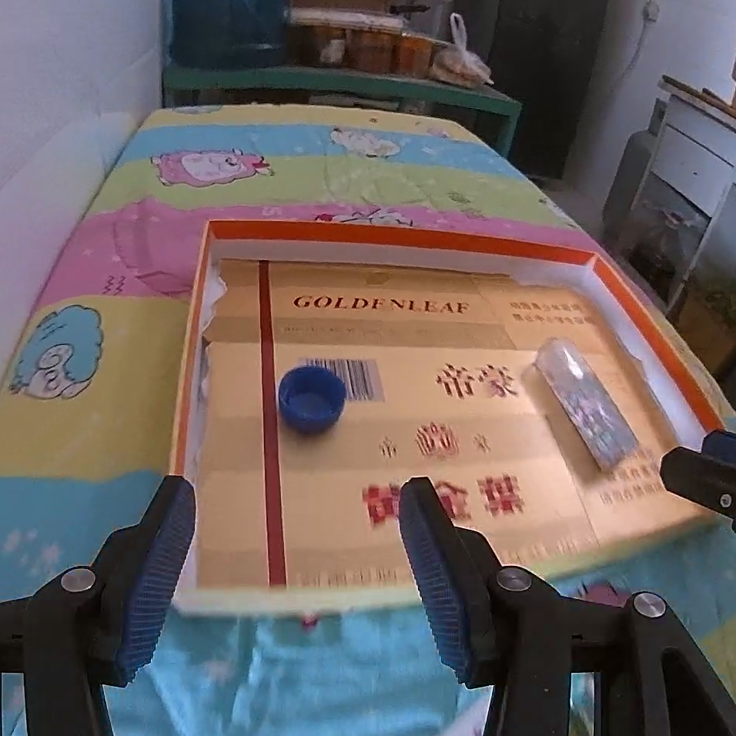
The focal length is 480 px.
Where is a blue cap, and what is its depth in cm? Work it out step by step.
Location: (311, 396)
Endpoints: (278, 393), (343, 406)
Size in the image = sqrt((343 - 278)**2 + (406 - 393)**2) = 66 px
Real size ~ 3.0 cm
Distance from the camera = focal length * real size / size in the image = 480 * 3.0 / 66 = 21.8 cm
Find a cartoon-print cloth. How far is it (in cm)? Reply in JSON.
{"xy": [252, 727], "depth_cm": 12.6}
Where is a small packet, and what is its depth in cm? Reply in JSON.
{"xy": [577, 386], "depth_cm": 22.8}
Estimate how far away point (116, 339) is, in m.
0.25
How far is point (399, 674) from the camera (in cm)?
14.3
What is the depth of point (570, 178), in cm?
204.7
